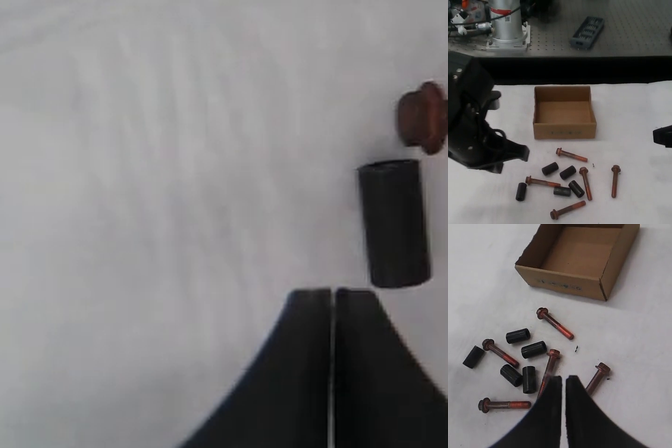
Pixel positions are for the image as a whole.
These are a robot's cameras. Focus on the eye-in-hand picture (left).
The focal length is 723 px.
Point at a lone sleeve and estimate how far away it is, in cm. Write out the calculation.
Location: (394, 222)
Edges: (388, 160), (401, 287)
Size in pixels = √((401 - 388)² + (287 - 160)²) = 128 px
Real size ≈ 3.4 cm
Distance = focal length · real size / size in pixels = 723 · 3.4 / 128 = 19.2 cm
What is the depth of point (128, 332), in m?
0.194
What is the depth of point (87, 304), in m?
0.192
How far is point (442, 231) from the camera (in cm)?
20.9
